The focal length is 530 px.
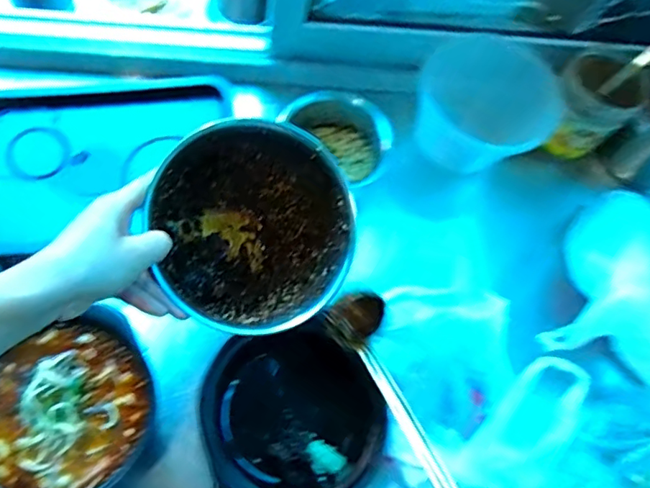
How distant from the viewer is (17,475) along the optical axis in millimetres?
436

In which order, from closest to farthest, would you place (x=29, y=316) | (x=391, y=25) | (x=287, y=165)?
1. (x=29, y=316)
2. (x=287, y=165)
3. (x=391, y=25)

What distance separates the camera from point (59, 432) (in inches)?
17.84

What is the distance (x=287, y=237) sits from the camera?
0.48 metres

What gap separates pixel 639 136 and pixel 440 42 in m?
0.28

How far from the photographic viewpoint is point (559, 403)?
0.48 metres

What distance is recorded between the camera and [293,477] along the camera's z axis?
1.796ft

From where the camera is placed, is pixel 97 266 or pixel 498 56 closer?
pixel 97 266

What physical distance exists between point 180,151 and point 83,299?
13.1cm

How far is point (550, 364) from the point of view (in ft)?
1.60

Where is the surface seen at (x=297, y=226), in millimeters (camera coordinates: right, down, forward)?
(-27, -15, 476)

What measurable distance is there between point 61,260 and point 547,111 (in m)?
0.65

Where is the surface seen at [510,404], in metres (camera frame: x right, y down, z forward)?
(0.152, 0.135, 0.474)

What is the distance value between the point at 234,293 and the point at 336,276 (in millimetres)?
109

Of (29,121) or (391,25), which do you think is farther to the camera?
(391,25)

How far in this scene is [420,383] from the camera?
553 mm

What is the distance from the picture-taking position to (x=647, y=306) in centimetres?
53.5

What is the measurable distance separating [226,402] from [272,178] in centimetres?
24.5

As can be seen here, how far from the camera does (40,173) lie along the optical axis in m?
0.59

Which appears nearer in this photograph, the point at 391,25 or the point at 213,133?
the point at 213,133

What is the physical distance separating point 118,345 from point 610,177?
2.226ft

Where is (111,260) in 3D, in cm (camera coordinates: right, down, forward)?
(-12.9, 1.0, 30.4)

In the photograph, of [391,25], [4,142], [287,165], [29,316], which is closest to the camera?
[29,316]
